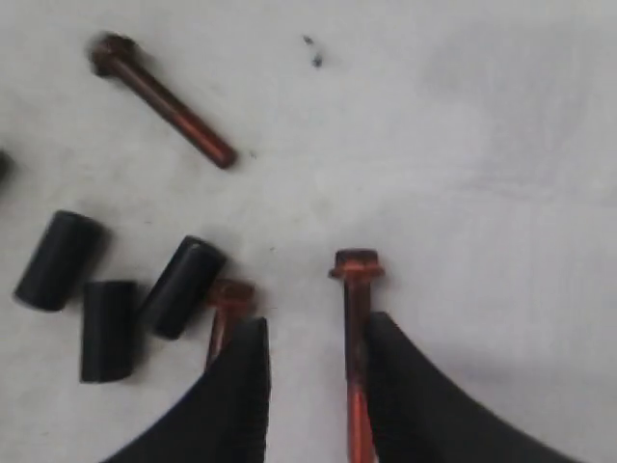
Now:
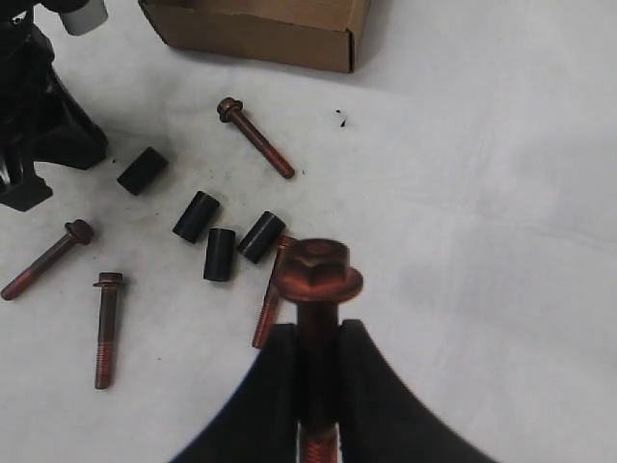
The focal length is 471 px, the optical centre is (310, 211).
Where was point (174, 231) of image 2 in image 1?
[17, 294]
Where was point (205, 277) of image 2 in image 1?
[85, 378]
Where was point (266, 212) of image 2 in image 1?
[187, 238]
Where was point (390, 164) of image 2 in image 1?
[409, 128]
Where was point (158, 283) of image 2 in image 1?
[8, 383]
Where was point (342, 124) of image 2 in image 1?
[316, 62]
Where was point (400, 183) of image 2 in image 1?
[429, 162]
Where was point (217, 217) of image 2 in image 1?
[100, 255]
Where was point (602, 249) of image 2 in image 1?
out of view
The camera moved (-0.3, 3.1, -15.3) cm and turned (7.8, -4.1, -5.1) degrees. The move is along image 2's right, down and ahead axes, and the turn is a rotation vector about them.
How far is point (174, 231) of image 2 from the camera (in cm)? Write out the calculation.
Match in image 1: (17, 294)
Lens distortion: small
Without the rotation = (17, 294) rotated by (-7.8, 4.1, 5.1) degrees = (45, 332)
Parallax in x = 45 - 174 = -129 px
Pixels from centre = 45 - 310 = -265 px
Depth = (focal length · move right - pixels from centre · move ahead) / parallax = (471 · (-0.3) - (-265) · (-15.3)) / (-129) = (-141.3 - 4054.5) / (-129) = -4195.8 / (-129) = 32.5 cm
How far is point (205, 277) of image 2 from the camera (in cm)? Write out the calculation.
Match in image 1: (85, 378)
Lens distortion: small
Without the rotation = (85, 378) rotated by (-7.8, 4.1, 5.1) degrees = (97, 427)
Parallax in y = 427 - 277 = 150 px
Pixels from centre = 427 - 211 = 216 px
Depth = (focal length · move down - pixels from centre · move ahead) / parallax = (471 · 3.1 - 216 · (-15.3)) / 150 = (1460.1 - (-3304.8)) / 150 = 4764.9 / 150 = 31.8 cm
